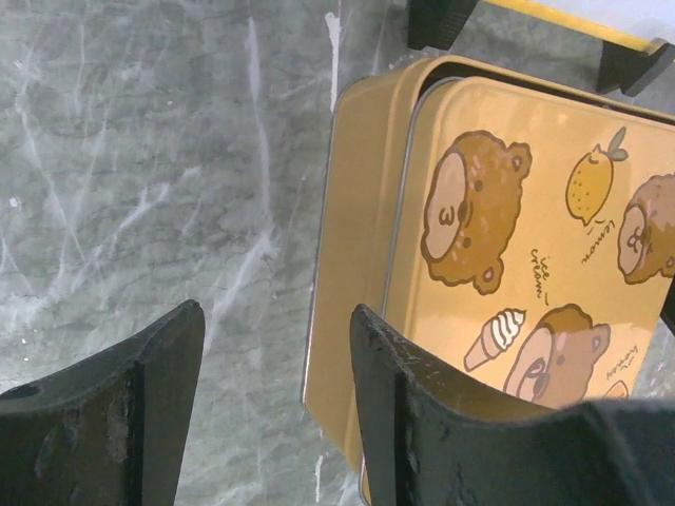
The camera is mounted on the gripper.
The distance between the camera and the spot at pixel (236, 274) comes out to 8in.
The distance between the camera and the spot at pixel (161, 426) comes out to 4in.
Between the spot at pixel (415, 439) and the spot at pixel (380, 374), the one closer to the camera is the spot at pixel (415, 439).
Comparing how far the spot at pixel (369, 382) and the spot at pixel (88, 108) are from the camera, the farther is the spot at pixel (88, 108).
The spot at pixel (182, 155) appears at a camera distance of 7in.
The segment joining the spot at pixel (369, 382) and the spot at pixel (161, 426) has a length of 2in.
